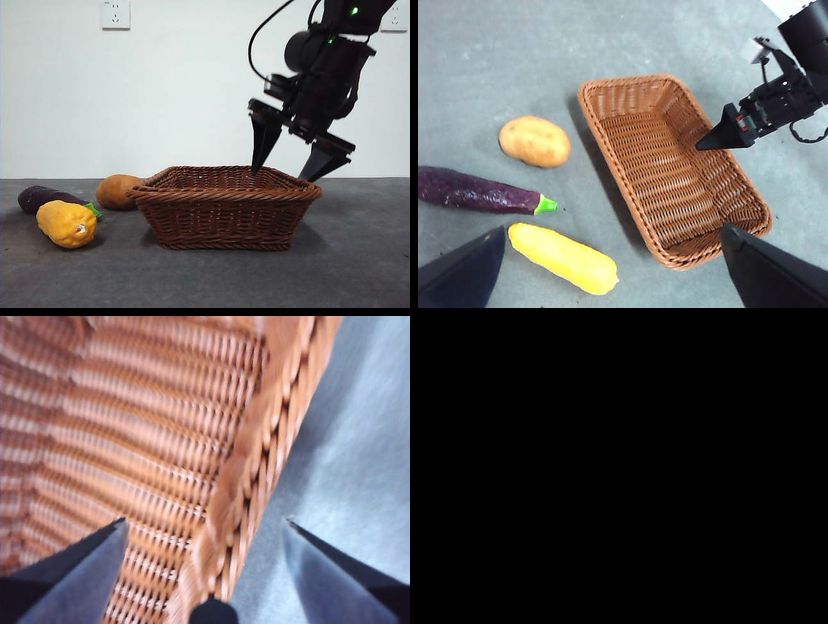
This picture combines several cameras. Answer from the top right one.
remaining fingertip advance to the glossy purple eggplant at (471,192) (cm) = 21.8
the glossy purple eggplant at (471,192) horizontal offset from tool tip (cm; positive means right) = -16.2
